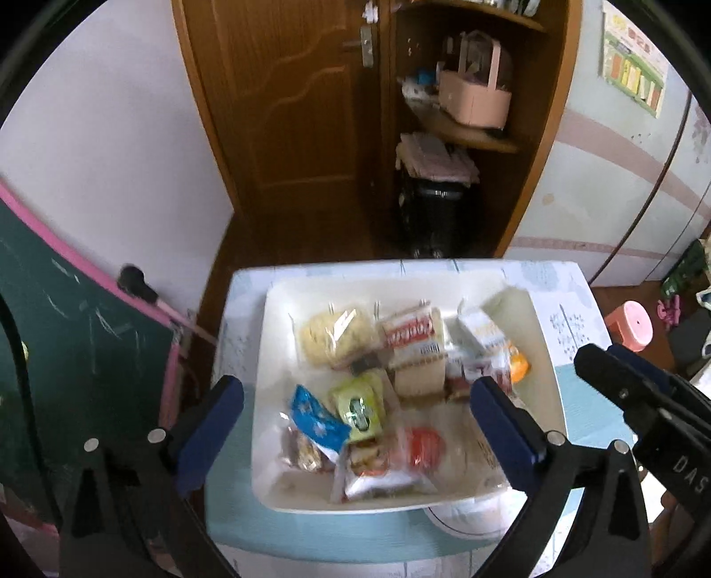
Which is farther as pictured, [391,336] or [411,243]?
[411,243]

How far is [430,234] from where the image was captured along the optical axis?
3.804 ft

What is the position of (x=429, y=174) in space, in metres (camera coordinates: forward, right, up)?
(0.910, 0.280, 0.472)

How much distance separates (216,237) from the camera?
1263mm

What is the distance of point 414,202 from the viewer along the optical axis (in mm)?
1050

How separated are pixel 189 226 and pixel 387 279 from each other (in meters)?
1.070

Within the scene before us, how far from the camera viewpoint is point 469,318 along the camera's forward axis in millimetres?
333

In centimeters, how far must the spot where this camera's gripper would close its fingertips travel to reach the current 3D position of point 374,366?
19.2

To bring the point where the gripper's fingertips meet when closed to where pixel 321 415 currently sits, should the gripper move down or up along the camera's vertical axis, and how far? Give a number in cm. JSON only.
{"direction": "down", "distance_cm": 7.8}

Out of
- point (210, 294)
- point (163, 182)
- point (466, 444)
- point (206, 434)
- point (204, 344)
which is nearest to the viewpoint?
point (206, 434)

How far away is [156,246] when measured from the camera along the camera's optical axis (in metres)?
0.792

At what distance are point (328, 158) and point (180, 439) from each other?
4.636ft

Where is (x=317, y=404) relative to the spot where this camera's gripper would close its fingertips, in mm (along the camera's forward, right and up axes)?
(135, -37, -71)

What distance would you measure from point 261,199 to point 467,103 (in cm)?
119.9

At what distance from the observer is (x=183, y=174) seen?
911 mm

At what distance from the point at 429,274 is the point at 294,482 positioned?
0.919ft

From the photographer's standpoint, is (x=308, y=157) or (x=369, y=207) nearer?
(x=308, y=157)

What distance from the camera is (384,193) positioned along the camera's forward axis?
1376 mm

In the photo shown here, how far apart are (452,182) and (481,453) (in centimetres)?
99.6

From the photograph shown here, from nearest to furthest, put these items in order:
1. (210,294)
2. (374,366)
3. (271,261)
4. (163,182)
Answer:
(374,366) → (163,182) → (210,294) → (271,261)

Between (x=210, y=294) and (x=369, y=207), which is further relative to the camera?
(x=369, y=207)

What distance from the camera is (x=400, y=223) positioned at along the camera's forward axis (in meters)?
1.288

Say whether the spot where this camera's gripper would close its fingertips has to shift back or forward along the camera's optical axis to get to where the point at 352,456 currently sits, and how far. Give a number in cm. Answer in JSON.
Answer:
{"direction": "forward", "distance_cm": 10.9}

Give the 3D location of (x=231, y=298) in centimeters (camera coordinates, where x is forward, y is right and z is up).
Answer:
(40.3, -19.3, 0.5)

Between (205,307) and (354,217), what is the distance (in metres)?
0.897

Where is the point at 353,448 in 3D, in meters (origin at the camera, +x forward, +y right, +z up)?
(0.247, 0.000, -0.147)

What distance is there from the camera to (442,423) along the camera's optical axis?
10.35 inches
